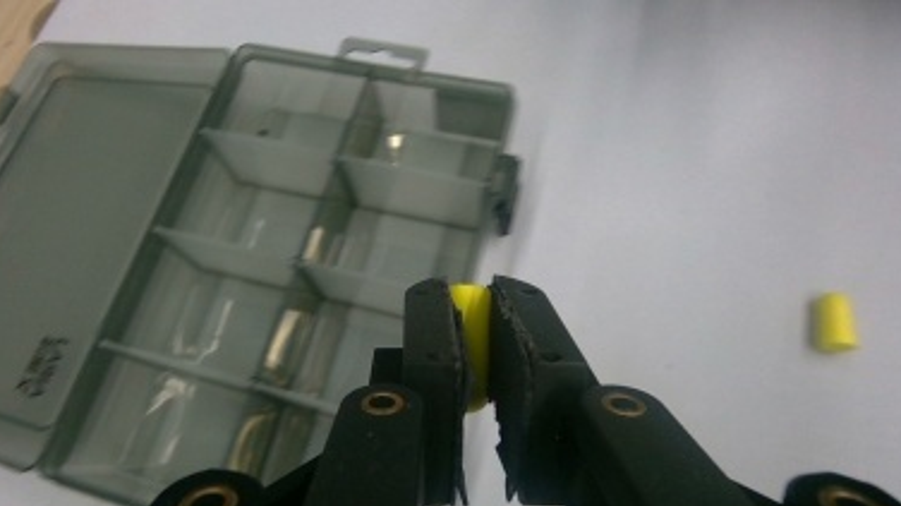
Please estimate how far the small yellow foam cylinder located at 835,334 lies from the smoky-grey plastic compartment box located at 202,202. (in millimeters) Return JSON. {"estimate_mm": 275}
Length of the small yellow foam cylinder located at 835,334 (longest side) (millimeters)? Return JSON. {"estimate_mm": 24}
